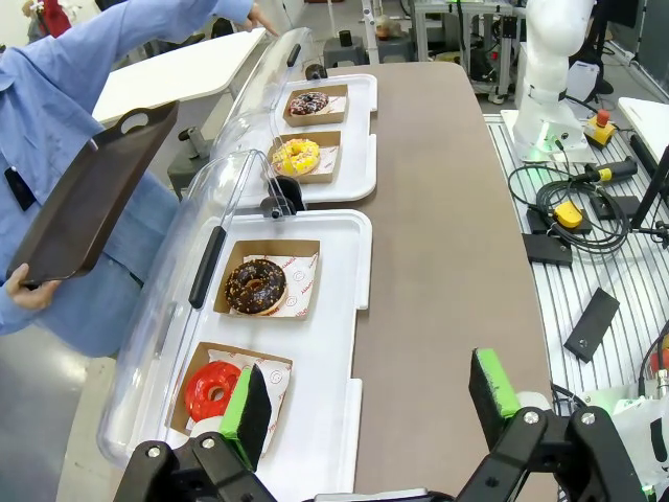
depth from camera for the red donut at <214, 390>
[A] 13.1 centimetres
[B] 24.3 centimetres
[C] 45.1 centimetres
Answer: [C]
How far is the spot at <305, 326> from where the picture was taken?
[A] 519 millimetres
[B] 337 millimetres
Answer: [A]
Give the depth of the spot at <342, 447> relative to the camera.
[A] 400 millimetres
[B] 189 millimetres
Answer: [A]
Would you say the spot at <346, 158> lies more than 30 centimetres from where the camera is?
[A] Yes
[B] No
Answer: [A]
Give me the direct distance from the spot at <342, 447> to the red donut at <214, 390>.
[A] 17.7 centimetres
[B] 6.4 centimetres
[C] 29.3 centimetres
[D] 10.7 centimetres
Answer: [A]
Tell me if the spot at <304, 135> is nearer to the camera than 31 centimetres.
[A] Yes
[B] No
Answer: [B]
